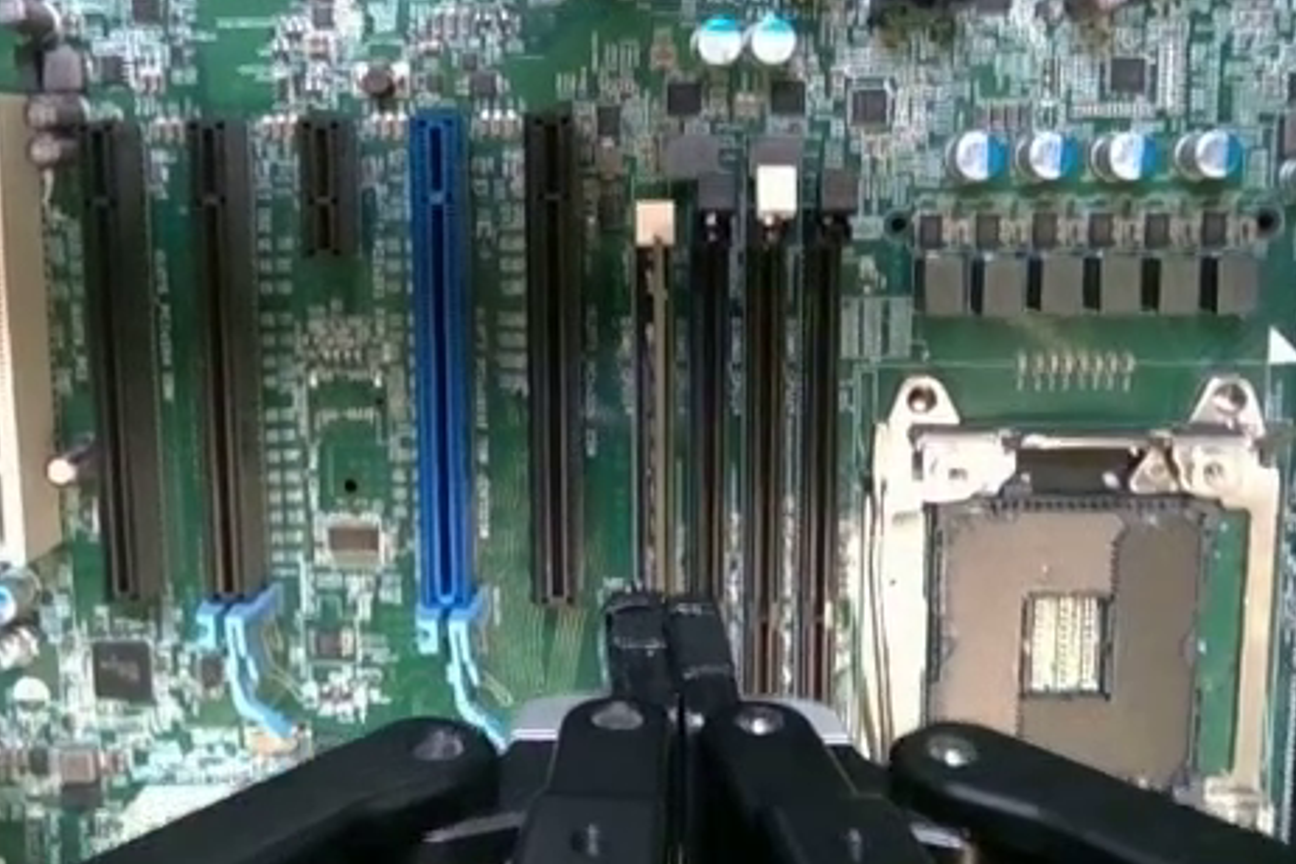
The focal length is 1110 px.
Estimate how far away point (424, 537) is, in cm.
20.5
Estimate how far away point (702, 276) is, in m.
0.20
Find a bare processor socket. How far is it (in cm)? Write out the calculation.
Location: (1070, 626)
Edge pixels: (859, 586), (1271, 601)
Span in the image = √((1271 - 859)² + (601 - 586)²) = 412 px
Physical span ≈ 7.7 cm
Distance = focal length · physical span / span in the image = 1110 · 7.7 / 412 = 20.7 cm
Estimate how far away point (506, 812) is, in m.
0.10
